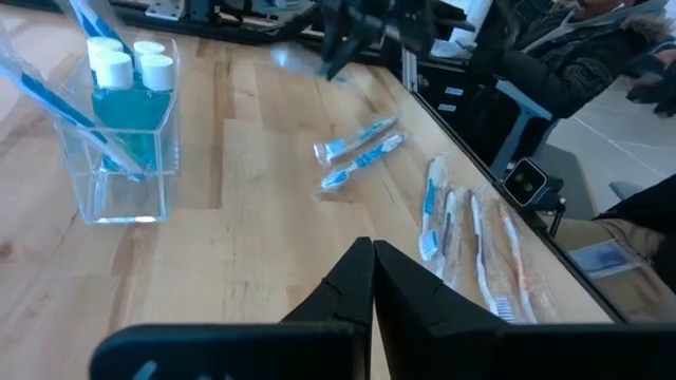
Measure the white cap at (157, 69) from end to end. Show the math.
True size ≈ 2.8 cm
Edge pixels: (157, 54), (157, 90)
Size in the image = 90 - 54 = 36 px
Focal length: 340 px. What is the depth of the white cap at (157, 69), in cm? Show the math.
Depth = focal length · true size / size in the image = 340 · 2.8 / 36 = 26.4 cm
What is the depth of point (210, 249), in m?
0.25
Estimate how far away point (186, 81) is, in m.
0.45
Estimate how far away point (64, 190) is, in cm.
26.0
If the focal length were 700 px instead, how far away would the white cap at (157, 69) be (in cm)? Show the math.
Depth = focal length · true size / size in the image = 700 · 2.8 / 36 = 54.4 cm
